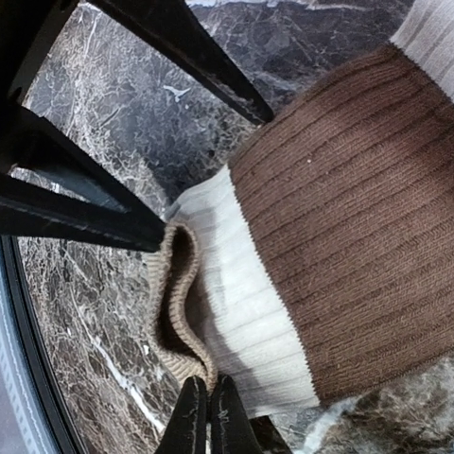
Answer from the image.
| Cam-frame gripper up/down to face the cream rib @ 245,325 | up |
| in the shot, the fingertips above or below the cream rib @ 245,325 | below |
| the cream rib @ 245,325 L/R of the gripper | right |
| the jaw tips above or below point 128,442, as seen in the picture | above |
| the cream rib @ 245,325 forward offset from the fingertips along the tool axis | 0.2 inches |
